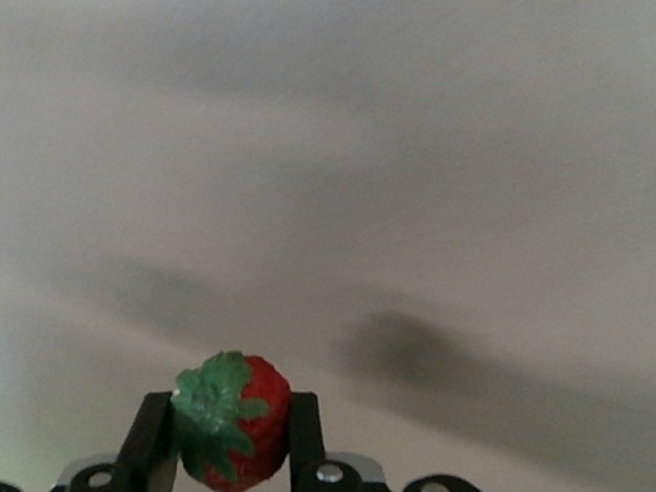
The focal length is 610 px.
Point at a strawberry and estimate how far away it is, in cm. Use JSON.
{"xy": [231, 421], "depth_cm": 13.9}
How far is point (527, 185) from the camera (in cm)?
15.9
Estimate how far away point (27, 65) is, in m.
0.23
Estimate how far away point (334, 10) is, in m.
0.17
